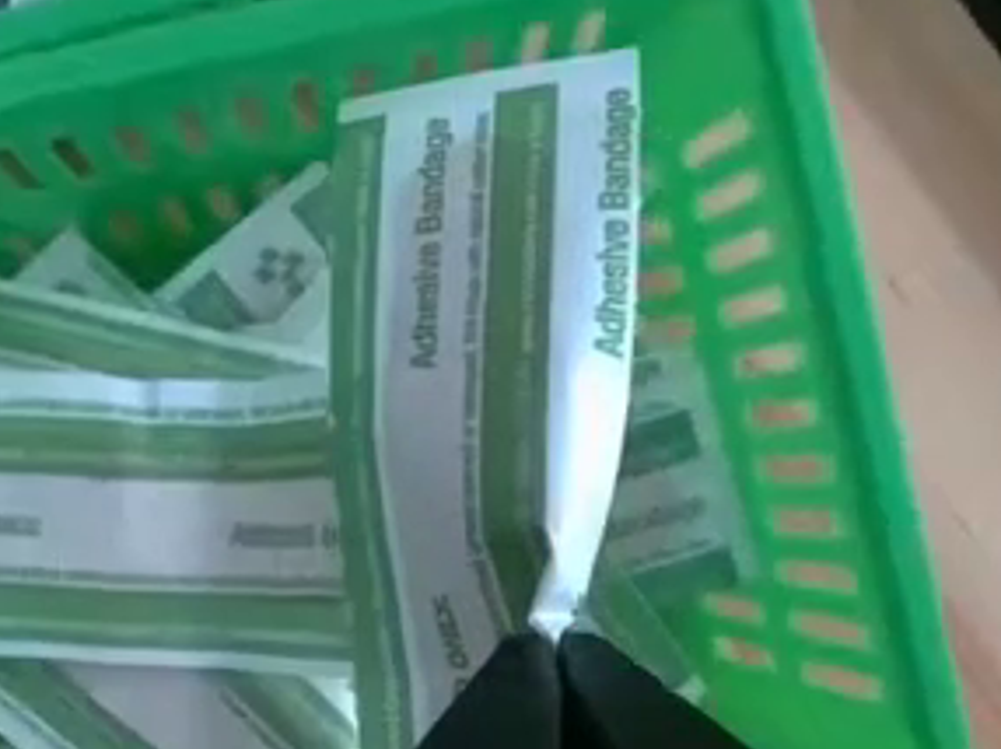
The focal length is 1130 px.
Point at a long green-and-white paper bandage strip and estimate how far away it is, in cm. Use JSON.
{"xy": [488, 162], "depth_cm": 11.5}
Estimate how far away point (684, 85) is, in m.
0.139
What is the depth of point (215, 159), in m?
0.143
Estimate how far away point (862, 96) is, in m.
0.184
